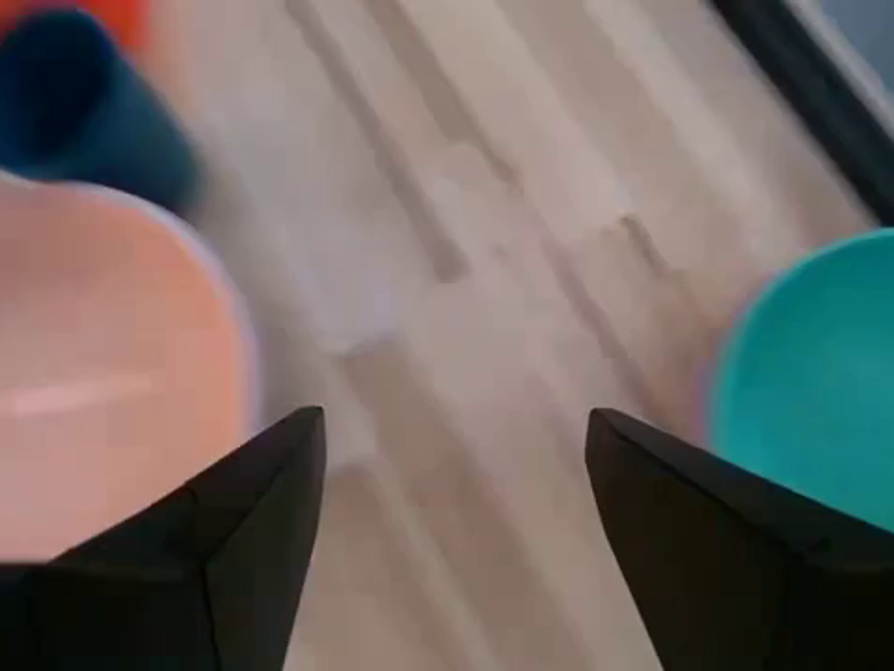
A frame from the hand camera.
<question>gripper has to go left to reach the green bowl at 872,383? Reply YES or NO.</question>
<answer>NO</answer>
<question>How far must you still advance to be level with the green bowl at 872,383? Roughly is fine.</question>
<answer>16 cm</answer>
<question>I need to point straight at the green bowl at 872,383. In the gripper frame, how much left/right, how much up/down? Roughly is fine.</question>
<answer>right 21 cm, then down 6 cm</answer>
